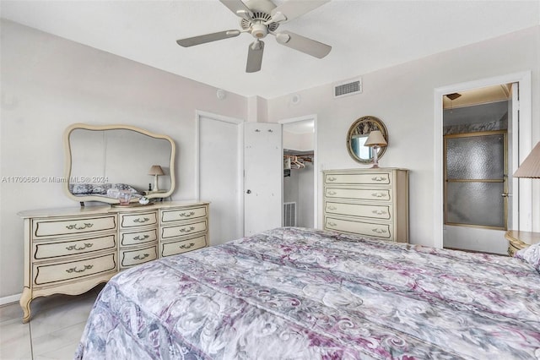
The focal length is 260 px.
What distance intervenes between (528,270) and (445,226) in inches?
140

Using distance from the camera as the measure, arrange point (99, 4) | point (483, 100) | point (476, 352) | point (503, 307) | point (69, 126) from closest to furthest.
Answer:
point (476, 352), point (503, 307), point (99, 4), point (69, 126), point (483, 100)

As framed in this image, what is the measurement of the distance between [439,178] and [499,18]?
59.4 inches

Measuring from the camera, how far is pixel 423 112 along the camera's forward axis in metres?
2.91

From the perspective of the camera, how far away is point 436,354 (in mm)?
596

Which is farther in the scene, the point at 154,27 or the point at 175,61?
the point at 175,61

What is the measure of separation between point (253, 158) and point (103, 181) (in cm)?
207

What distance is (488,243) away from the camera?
3.82 meters

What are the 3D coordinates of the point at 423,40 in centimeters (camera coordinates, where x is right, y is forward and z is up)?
(153, 256, 139)

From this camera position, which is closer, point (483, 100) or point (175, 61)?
point (175, 61)

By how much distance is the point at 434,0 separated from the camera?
1988 mm

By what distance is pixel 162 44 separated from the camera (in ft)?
8.66

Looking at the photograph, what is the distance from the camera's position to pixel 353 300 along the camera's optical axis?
2.92 ft

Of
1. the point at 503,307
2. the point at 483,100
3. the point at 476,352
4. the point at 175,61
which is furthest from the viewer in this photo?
the point at 483,100

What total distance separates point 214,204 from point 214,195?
0.14 m

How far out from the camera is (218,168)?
3885 millimetres

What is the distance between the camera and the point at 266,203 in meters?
4.08

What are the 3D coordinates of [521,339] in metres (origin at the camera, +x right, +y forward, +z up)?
(0.63, 0.64, -0.40)

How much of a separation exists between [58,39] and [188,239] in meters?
2.37

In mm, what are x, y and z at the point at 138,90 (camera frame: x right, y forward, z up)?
(-1558, 3041, 1057)

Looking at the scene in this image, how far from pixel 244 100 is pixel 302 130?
2100mm

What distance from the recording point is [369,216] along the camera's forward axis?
2.85 meters

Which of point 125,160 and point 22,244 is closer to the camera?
point 22,244
